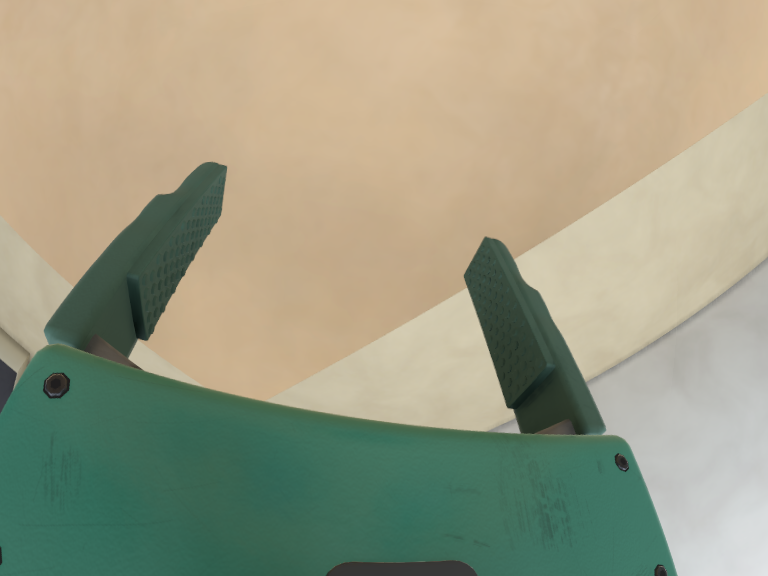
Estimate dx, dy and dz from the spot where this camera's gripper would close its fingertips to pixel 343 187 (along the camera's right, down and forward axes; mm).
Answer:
(-17, -46, 115)

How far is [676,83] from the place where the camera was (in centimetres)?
20.4

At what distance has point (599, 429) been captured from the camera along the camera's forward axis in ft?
0.264

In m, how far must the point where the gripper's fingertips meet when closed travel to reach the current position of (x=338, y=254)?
0.151

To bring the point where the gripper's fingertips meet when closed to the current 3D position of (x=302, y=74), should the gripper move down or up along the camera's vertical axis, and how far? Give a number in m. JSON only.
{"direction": "up", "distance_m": 0.111}

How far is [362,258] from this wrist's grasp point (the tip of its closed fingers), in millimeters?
153

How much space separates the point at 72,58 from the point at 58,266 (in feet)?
0.684

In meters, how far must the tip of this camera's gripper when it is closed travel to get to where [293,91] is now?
0.133

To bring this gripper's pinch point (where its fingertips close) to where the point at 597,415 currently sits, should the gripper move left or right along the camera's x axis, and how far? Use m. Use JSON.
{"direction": "right", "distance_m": 0.068}

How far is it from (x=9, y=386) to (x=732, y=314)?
4.200m

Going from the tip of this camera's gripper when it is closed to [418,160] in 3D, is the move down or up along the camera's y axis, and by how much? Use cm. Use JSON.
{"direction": "up", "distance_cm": 6.3}

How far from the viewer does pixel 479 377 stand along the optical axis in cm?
164.5

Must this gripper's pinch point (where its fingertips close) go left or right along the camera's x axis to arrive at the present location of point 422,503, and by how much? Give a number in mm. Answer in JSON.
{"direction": "right", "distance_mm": 16}

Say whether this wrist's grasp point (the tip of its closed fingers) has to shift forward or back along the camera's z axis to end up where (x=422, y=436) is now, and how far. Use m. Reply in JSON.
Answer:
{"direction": "back", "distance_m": 0.093}

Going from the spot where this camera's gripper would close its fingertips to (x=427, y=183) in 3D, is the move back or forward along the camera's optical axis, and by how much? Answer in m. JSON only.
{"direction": "forward", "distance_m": 0.116}

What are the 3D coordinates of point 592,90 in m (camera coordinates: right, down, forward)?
(0.151, -0.143, 0.215)

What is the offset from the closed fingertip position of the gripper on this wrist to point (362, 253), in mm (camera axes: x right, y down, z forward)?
(-5, -2, 150)

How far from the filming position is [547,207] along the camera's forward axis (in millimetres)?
274

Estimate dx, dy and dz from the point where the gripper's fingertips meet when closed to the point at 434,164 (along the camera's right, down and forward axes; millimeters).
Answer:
(47, -62, 107)

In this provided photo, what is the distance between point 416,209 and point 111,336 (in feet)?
0.763
